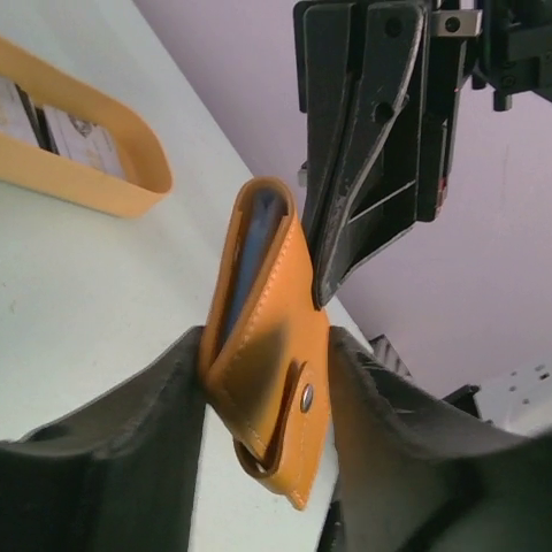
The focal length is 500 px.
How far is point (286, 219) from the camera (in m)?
0.147
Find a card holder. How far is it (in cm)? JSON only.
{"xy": [265, 334], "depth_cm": 13.8}
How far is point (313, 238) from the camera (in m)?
0.199
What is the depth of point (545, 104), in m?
0.640
